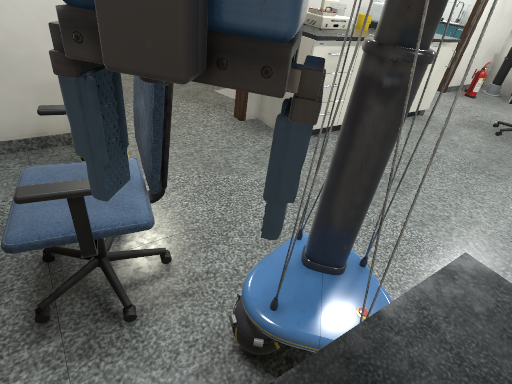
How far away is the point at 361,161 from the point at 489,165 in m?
2.66

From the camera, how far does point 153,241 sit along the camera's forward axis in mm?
1625

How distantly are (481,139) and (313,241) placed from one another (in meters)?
3.25

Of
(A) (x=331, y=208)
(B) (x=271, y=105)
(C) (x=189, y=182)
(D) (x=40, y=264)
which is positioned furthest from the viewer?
(B) (x=271, y=105)

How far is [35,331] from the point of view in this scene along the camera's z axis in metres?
1.18

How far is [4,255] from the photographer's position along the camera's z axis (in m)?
1.44

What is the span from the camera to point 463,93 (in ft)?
16.46

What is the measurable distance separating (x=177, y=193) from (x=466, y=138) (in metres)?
3.13

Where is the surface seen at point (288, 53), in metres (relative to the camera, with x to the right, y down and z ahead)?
(0.012, -0.051, 0.117)

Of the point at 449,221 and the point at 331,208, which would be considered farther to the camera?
the point at 449,221

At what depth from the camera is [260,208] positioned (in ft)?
6.43

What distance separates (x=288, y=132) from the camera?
0.471 ft

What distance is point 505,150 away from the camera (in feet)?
10.68

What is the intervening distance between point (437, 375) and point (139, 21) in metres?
0.42

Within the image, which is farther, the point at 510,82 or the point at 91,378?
the point at 510,82

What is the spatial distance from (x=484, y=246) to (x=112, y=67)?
234.4 cm

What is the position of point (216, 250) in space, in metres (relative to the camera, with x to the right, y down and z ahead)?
(-0.202, 0.299, 1.628)

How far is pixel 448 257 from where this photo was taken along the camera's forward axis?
5.921 feet

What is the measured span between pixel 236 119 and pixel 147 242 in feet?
5.76

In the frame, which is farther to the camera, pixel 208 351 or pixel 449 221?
pixel 449 221

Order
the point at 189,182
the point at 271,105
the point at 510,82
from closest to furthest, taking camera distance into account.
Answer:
the point at 189,182, the point at 271,105, the point at 510,82

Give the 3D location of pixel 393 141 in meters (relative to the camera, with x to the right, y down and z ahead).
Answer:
(0.396, -0.145, 0.916)

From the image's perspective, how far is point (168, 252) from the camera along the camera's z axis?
1.52 meters
